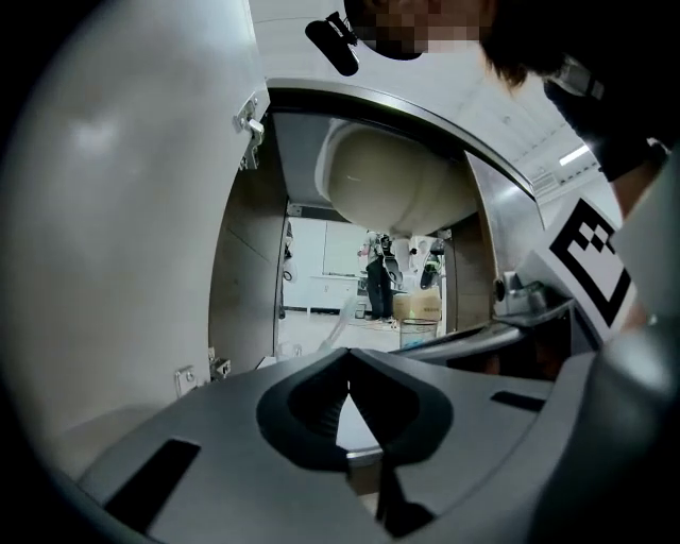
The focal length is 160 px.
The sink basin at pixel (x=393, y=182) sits 327 millimetres from the camera.
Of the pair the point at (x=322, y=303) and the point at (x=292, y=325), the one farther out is the point at (x=322, y=303).
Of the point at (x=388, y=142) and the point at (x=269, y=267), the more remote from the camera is the point at (x=269, y=267).
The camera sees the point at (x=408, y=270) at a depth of 447 millimetres.
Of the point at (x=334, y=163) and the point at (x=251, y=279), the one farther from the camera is the point at (x=334, y=163).
